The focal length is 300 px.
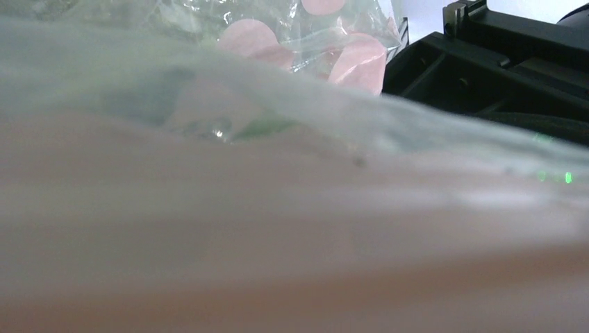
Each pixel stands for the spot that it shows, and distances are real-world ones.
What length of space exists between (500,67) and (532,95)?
1.7 centimetres

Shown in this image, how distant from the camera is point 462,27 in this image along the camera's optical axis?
141 millimetres

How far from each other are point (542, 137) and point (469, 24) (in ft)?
0.22

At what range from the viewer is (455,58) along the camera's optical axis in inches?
5.30

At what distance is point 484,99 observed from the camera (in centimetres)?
12.8

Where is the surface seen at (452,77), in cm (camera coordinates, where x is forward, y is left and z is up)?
(14.0, -7.5, 4.3)

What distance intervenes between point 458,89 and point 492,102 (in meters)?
0.02

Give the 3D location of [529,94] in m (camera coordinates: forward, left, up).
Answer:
(0.109, -0.087, 0.027)

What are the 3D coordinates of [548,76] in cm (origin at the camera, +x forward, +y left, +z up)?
(10.9, -9.4, 3.4)

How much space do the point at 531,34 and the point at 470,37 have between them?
0.088 feet

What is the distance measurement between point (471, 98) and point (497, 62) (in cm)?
1.7

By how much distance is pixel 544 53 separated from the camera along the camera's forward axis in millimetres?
115

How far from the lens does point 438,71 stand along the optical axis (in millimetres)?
145

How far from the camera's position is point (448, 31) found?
0.491ft

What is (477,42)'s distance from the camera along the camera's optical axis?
5.47 inches

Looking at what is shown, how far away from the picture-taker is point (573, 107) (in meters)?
0.10

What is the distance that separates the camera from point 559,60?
112 mm
